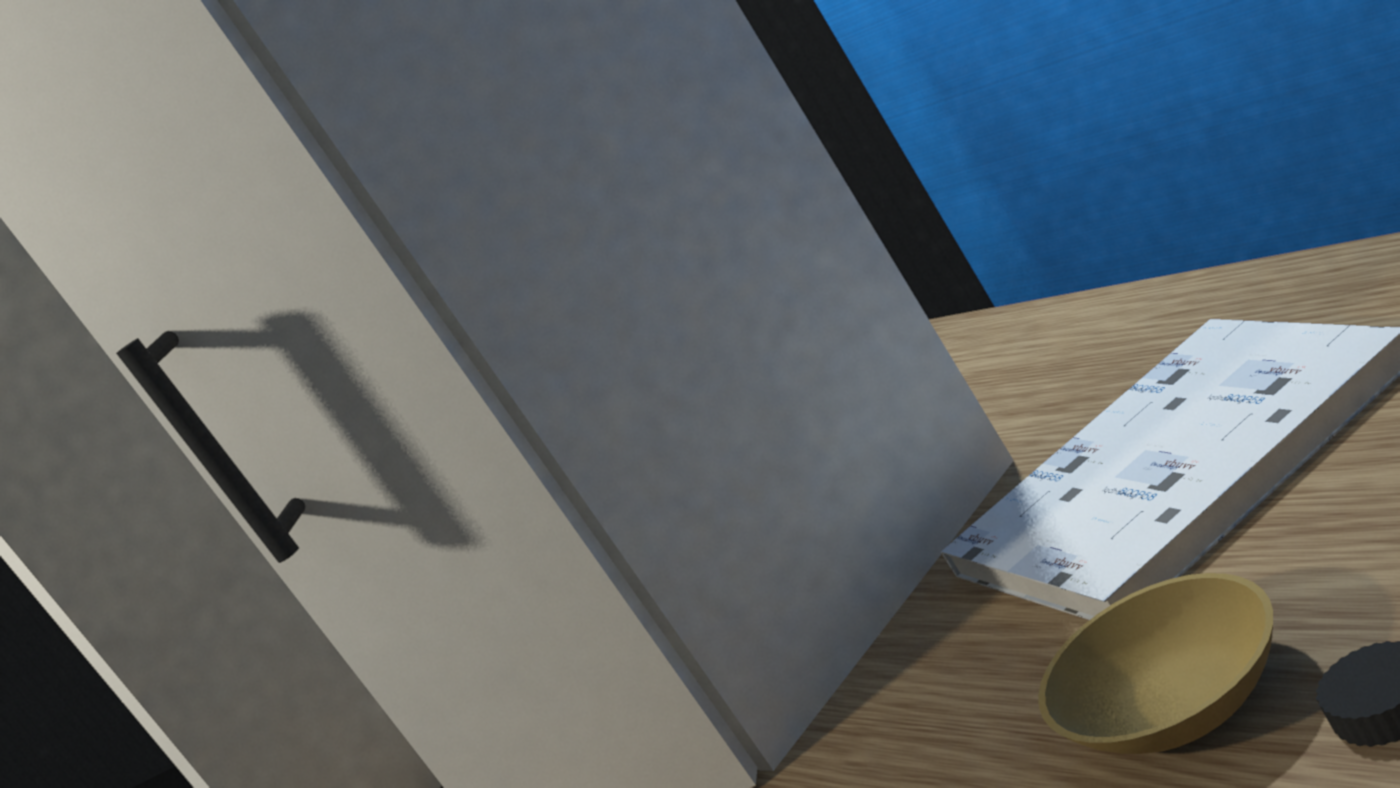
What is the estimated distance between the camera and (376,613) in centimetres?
77.3

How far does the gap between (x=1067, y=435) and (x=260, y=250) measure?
447 millimetres

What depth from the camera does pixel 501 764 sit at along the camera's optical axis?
31.43 inches

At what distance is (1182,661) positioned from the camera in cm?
68.1

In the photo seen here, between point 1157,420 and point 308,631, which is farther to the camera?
point 308,631

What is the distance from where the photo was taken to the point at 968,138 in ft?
4.456

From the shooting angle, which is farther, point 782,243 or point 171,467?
point 171,467

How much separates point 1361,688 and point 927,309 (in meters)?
3.095

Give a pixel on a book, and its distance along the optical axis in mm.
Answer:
(1176, 462), 794 mm

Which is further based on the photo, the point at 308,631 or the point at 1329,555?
the point at 308,631

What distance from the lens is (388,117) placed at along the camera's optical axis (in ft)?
2.352

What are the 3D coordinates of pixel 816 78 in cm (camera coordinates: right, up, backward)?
(23.9, 64.8, -349.0)

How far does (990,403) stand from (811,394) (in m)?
0.210

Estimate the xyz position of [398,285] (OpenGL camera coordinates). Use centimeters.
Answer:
(-12.6, 4.5, -71.0)

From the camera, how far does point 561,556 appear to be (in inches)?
29.61

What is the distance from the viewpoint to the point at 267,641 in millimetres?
931

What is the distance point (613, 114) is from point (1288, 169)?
58.9 centimetres

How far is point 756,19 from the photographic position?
3458mm
